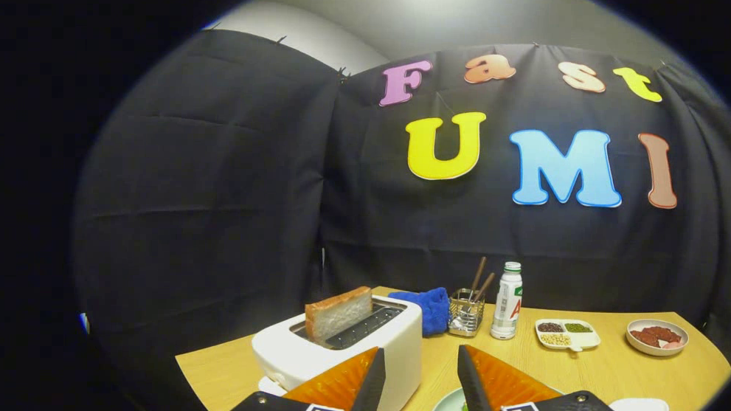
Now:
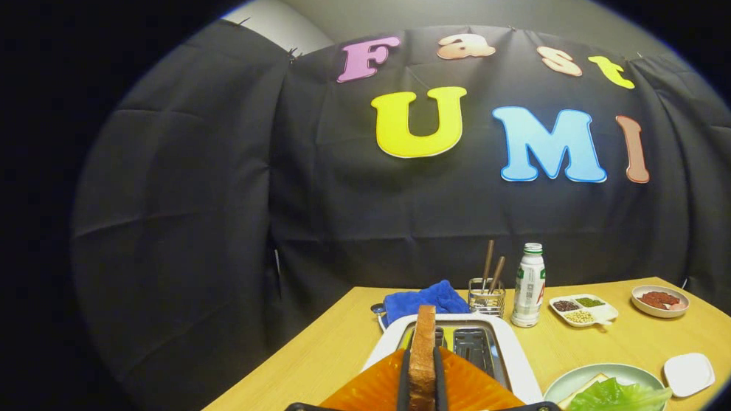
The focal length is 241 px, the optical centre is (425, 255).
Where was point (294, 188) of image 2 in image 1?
[341, 198]
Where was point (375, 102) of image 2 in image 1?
[408, 127]
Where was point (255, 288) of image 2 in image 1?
[298, 277]
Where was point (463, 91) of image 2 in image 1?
[483, 116]
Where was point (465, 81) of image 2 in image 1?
[488, 105]
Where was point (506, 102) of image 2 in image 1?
[523, 125]
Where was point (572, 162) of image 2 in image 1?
[585, 186]
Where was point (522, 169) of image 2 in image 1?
[533, 192]
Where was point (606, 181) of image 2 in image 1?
[622, 205]
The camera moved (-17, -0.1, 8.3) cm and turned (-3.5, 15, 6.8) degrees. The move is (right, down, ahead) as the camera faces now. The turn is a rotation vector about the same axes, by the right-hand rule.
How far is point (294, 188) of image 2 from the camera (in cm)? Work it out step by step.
Same point in image 1: (341, 198)
Lens distortion: too large to triangulate
Depth: about 75.9 cm
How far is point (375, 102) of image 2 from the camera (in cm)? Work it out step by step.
Same point in image 1: (408, 127)
Lens distortion: too large to triangulate
Depth: about 65.9 cm
